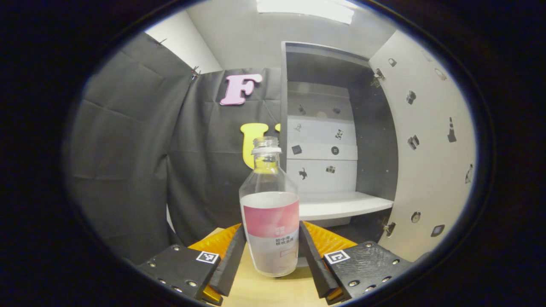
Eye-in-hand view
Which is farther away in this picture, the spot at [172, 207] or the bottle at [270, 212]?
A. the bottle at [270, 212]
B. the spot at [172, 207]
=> B
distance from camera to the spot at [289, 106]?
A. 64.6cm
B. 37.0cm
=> A
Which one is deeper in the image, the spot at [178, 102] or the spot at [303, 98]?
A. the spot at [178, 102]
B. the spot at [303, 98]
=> A
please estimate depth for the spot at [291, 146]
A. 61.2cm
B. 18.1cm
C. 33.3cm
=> A
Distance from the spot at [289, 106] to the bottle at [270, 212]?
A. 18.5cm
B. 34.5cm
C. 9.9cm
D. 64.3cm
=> D
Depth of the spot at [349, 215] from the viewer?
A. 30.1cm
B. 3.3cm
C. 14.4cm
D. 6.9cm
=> A
